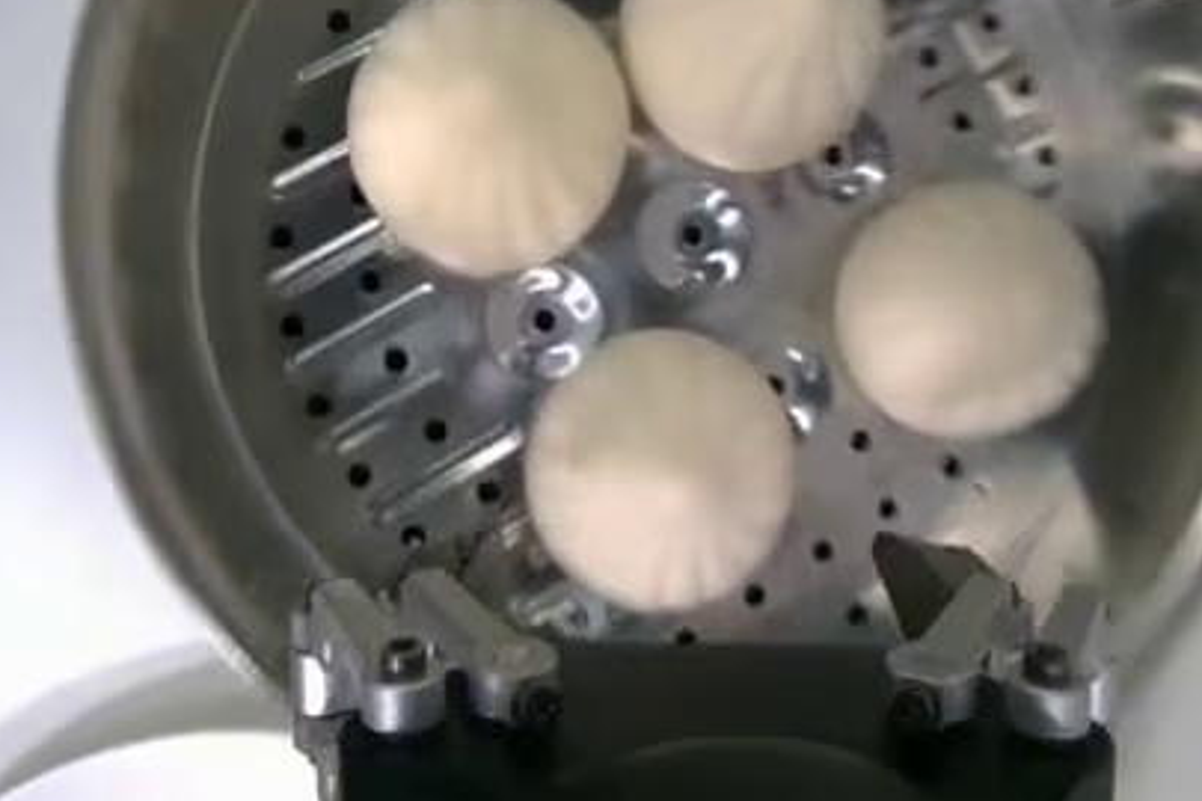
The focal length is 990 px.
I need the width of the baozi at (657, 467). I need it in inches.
About 2.9 inches.
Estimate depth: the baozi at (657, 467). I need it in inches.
About 10.0 inches.
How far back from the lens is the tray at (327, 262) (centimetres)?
About 27.6 centimetres.
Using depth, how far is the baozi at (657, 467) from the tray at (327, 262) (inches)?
About 4.3 inches.
